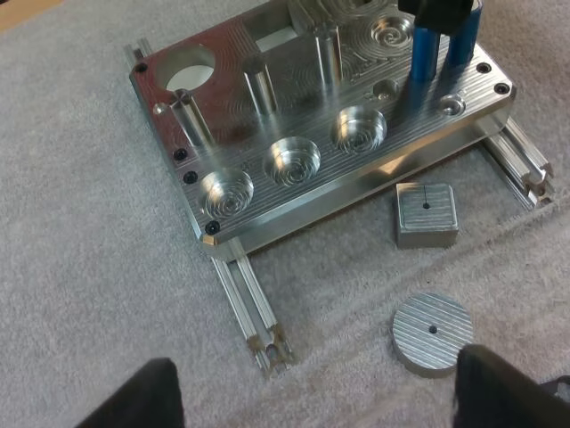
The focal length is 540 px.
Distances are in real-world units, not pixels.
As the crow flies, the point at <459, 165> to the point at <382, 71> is 94mm.
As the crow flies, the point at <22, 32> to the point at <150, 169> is 241mm.
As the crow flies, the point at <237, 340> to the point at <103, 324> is 104mm.
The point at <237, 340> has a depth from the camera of 386mm.
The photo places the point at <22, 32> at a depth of 563mm.
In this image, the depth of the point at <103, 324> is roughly 407mm.
